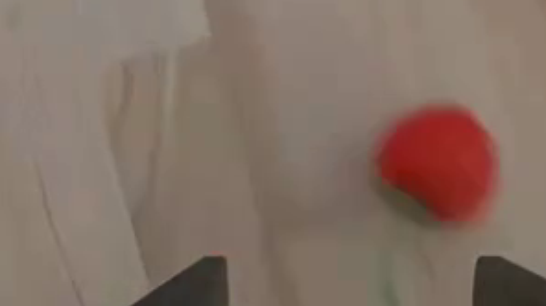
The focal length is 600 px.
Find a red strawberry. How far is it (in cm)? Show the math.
Position in the image: (438, 164)
Opposite edges: (393, 124), (495, 194)
Size in pixels = √((495 - 393)² + (194 - 124)²) = 124 px
Real size ≈ 4.1 cm
Distance from the camera = focal length × real size / size in pixels = 600 × 4.1 / 124 = 19.8 cm
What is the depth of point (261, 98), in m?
0.220
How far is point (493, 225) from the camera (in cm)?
21.3
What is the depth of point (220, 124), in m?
0.220
